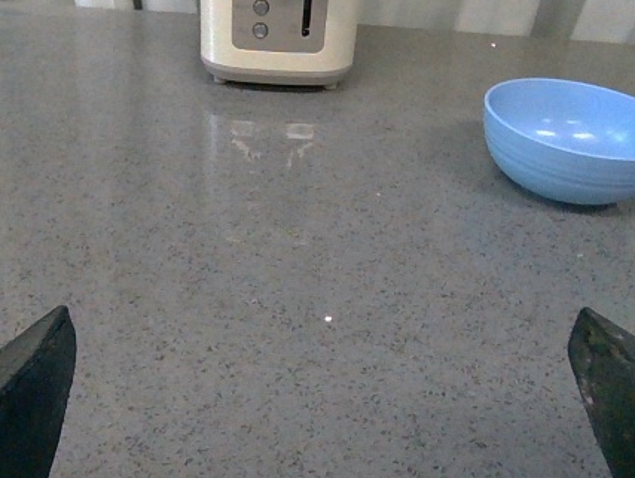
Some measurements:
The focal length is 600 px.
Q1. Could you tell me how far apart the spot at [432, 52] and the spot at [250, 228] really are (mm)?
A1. The distance is about 442 millimeters.

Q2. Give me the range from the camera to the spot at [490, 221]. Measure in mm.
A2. 414 millimeters, roughly.

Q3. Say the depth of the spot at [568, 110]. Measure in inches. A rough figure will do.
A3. Roughly 20 inches.

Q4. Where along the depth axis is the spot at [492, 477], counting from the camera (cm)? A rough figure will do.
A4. 25 centimeters or so.

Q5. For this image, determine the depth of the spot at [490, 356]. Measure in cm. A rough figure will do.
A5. About 31 centimeters.

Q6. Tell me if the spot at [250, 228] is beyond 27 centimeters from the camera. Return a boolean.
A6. True

